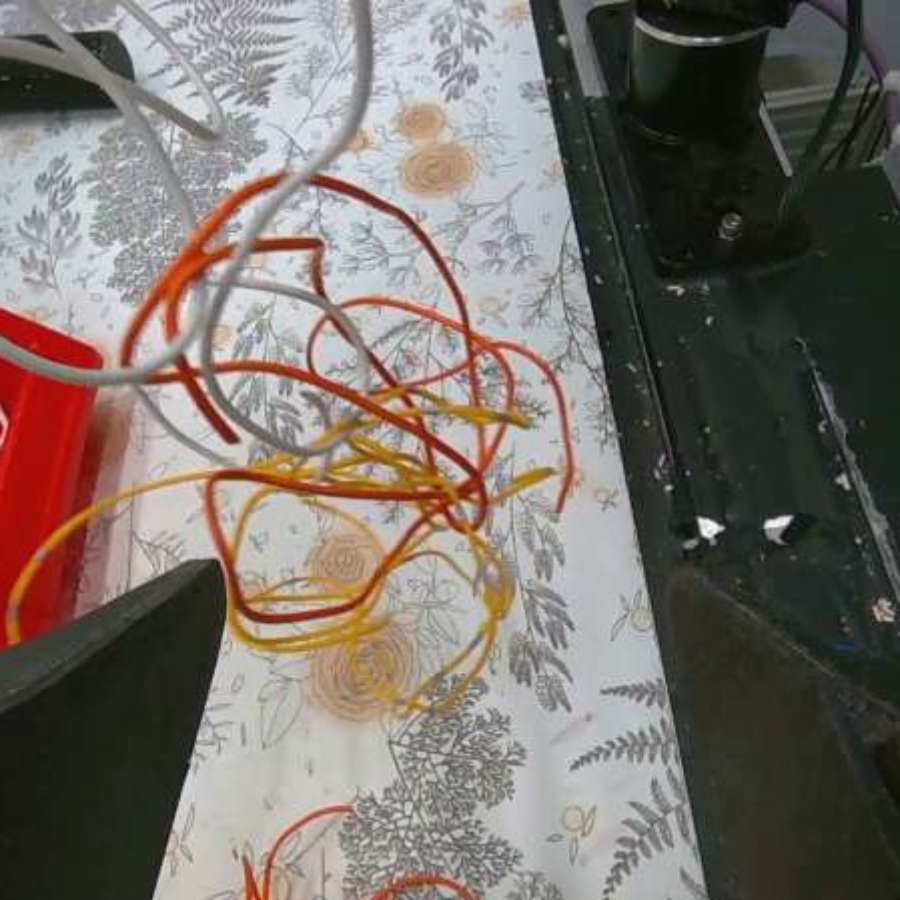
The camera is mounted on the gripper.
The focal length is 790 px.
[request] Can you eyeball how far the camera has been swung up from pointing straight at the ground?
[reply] 31 deg
